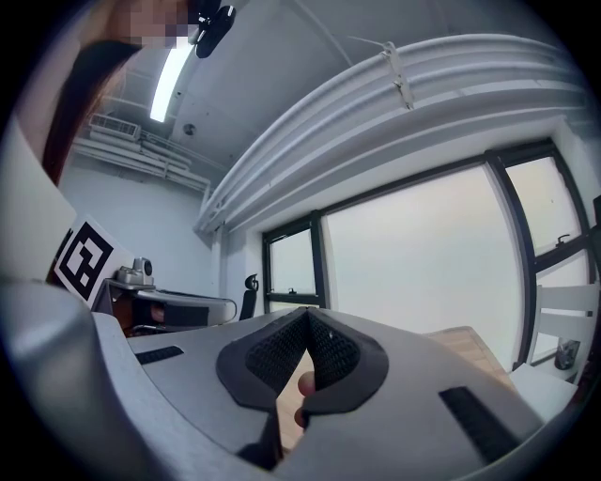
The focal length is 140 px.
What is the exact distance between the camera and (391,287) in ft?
3.21

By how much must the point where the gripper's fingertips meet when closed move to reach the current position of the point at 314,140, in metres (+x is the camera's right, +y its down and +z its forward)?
(0.056, -0.731, 0.750)

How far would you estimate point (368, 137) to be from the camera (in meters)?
0.86

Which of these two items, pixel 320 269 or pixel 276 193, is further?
pixel 276 193

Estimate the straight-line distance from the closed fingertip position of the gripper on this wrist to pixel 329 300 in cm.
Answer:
126.5

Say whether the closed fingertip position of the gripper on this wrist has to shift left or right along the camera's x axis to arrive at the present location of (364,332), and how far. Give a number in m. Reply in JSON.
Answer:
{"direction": "right", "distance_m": 0.038}

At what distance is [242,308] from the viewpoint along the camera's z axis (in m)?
1.37

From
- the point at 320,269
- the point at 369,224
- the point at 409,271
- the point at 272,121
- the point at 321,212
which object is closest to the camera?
the point at 409,271

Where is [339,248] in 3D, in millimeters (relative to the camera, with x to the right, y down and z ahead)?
(309, 87, 1322)

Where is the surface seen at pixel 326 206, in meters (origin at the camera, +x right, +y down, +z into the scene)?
(0.195, -0.332, 1.388)

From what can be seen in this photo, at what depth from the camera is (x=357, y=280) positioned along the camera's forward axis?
1.16 m

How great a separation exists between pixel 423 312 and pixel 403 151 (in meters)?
1.13

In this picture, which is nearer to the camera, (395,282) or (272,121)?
(395,282)

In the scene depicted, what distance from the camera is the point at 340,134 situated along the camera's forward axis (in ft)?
2.66

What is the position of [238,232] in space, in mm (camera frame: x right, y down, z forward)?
(-1034, -103, 2007)

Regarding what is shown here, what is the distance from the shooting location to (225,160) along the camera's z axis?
2.20m

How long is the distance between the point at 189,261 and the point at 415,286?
2869 millimetres

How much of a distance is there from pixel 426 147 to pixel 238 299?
244.5 centimetres

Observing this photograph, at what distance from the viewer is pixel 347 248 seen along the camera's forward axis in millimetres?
1267

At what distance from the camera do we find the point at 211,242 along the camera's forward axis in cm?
222.9

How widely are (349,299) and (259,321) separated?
126.1 centimetres

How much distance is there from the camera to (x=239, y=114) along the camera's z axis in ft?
4.84

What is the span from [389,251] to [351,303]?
1.813 ft

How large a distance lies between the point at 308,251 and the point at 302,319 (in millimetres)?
1411

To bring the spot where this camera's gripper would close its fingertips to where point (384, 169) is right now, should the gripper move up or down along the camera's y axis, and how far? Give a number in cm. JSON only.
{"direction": "up", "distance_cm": 55.0}

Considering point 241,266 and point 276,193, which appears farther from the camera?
point 241,266

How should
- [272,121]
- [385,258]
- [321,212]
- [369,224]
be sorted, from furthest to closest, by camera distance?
[272,121] > [321,212] > [369,224] > [385,258]
